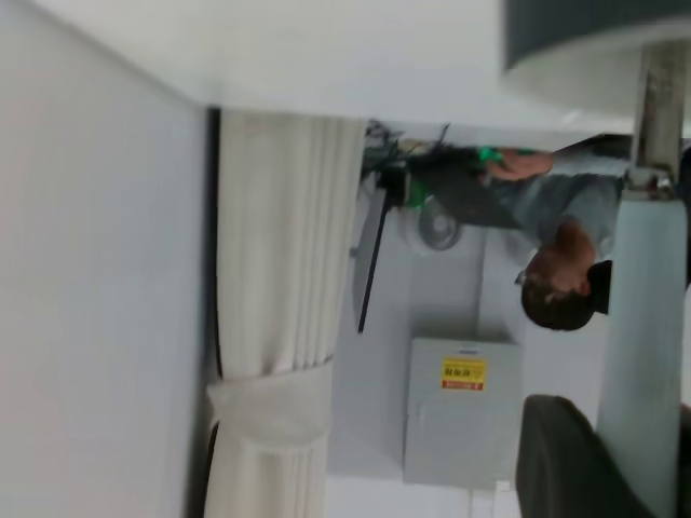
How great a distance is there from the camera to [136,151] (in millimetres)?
582

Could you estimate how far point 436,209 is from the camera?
3.077 meters

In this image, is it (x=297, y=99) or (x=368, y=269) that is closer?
(x=297, y=99)

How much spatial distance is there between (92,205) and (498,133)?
3.234 ft

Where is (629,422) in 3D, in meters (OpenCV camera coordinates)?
(0.048, 0.026, 0.109)

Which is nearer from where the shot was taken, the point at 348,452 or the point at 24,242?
the point at 24,242

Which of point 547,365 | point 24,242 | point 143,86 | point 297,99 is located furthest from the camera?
point 547,365

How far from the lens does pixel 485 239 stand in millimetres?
3210

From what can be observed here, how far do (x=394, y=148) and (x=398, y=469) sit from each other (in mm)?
2086

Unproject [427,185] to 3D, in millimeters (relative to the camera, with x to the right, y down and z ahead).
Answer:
(263, -242, 1977)

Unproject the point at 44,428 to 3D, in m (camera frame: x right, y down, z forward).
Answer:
(-0.214, 0.119, 0.480)

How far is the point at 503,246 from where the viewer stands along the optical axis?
3.205 metres

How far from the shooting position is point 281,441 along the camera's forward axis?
0.838m

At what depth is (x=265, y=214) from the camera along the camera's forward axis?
2.531 feet

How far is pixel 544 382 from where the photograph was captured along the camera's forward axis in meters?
3.163

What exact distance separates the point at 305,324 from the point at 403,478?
2659 mm

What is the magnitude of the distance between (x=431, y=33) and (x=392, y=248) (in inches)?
112.76

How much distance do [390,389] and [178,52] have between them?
2.907m

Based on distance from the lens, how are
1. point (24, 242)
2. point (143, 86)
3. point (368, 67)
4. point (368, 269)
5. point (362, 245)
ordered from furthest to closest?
point (362, 245) > point (368, 269) > point (143, 86) > point (368, 67) > point (24, 242)

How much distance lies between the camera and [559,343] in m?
3.150

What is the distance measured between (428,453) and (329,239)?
2.624m

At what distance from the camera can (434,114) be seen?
67.6 cm

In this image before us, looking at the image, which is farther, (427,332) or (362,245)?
(427,332)
